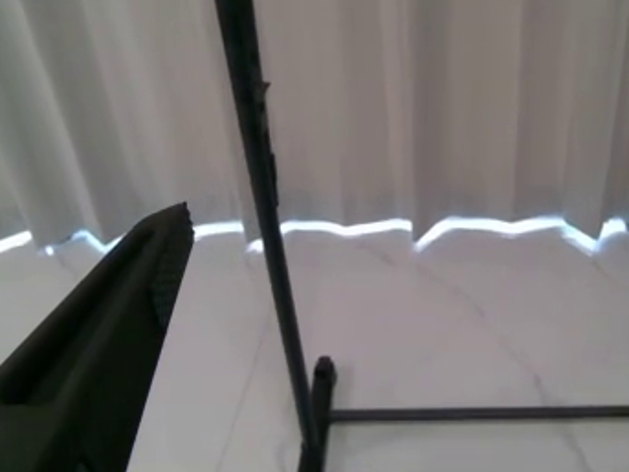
**What distance separates the spot at (162, 32) from the spot at (479, 428)? [meters]**
1.06 meters

**Distance, the spot at (263, 423) to the spot at (523, 168)? [meters]**
0.85 meters

**Depth reading at the spot at (479, 428)? [meters]**
0.95 meters

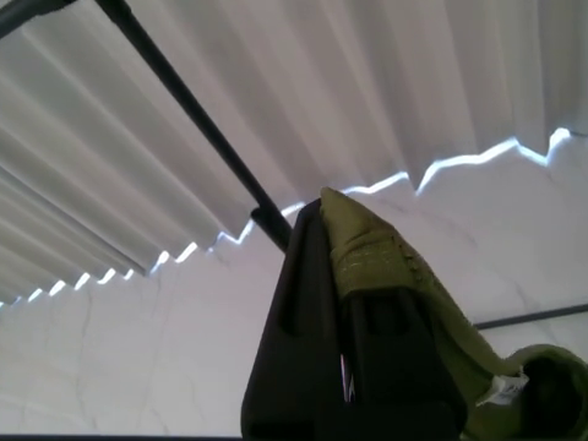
**What distance separates the spot at (491, 229) from the spot at (441, 129)? [meters]**
0.39 meters

**Distance, the spot at (116, 412) to the spot at (560, 101)? [meters]**
1.93 meters

**Depth reading at the spot at (159, 282)? [meters]**
1.86 meters

